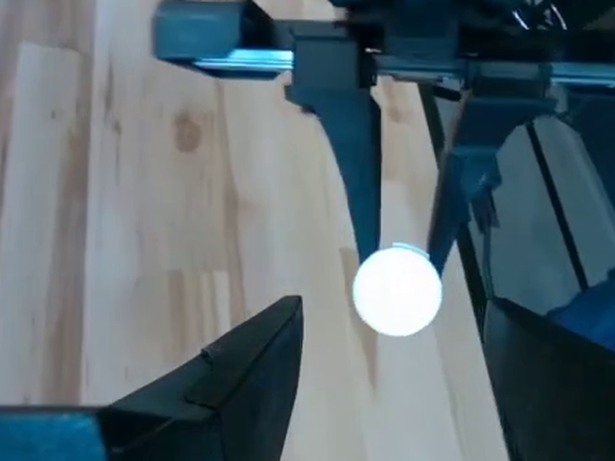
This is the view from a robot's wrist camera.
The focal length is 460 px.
Query: What's the camera's distance to the cap @ [397, 289], in cm?
Result: about 13.0 cm
Query: How far does the surface at [194, 353] lie from the point of view of this shot, in cm?
Result: about 30.4 cm
Query: Could you estimate how far the surface at [233, 184] is from the camera, in cm?
Result: about 36.3 cm
